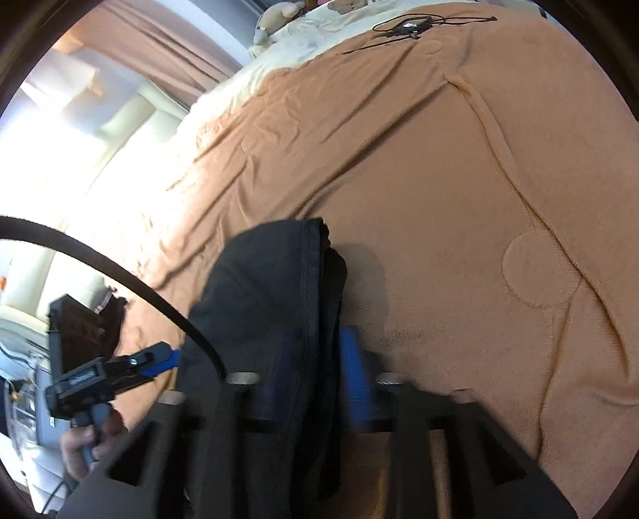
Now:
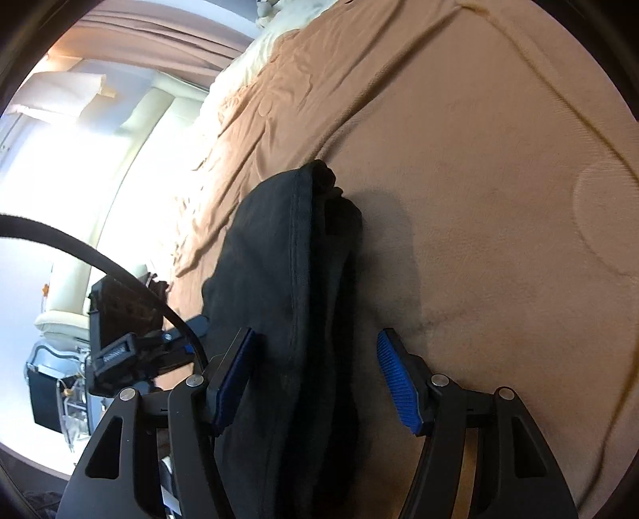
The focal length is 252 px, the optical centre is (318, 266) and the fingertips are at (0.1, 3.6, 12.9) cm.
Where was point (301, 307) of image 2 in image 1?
[313, 330]
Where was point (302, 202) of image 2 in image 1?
[312, 252]
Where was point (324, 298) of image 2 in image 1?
[326, 323]
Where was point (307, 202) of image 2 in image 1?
[317, 253]
